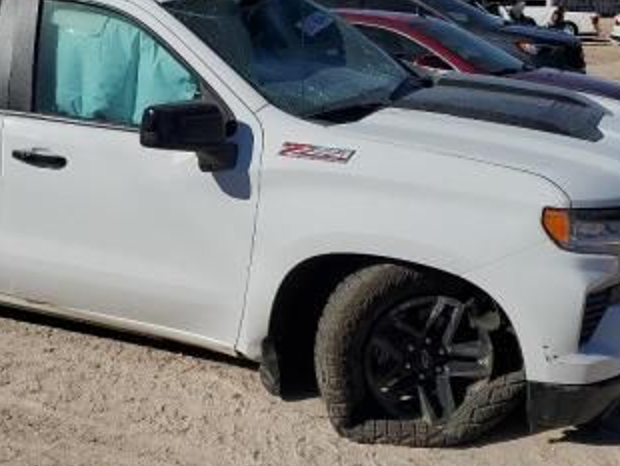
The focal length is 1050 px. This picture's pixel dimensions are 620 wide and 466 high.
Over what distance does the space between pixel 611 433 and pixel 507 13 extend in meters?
27.9

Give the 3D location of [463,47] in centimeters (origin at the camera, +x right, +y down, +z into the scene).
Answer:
(133, -164, 944)

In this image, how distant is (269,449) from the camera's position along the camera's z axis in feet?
13.5

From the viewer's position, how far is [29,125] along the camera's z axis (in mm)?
4331

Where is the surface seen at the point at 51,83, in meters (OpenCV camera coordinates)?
(-1.10, -0.64, 4.38)

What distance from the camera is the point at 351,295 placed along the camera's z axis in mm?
3999

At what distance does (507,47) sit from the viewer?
11.4 metres

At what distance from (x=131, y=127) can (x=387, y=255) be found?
1171 millimetres

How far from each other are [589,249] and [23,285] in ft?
7.70

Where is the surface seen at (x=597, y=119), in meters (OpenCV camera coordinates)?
(1.24, -0.50, 4.77)

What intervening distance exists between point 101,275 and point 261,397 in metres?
0.87

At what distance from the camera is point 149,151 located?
13.6ft

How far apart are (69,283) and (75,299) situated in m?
0.09

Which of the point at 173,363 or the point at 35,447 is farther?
the point at 173,363

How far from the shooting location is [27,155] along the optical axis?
4310 millimetres

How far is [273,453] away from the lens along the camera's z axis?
4.08 m

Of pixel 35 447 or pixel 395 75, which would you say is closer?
pixel 35 447

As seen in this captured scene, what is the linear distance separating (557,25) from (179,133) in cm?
3369

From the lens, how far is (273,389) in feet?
14.2

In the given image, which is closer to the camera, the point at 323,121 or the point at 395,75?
the point at 323,121

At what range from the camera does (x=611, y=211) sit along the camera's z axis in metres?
3.78
